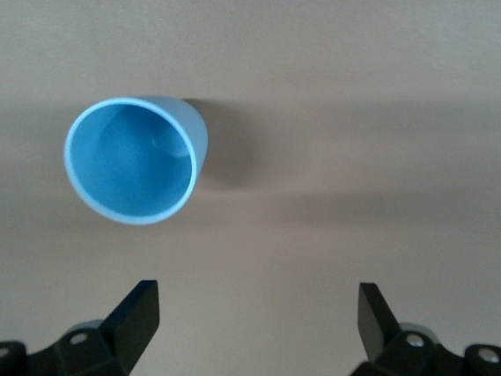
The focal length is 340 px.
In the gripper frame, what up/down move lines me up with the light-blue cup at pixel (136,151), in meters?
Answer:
up: 0.059 meters
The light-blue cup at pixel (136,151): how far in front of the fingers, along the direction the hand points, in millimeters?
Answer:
120 millimeters
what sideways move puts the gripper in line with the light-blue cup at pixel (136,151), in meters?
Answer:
left: 0.108 meters
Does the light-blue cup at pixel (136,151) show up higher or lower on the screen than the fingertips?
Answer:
higher
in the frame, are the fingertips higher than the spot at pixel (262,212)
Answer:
no
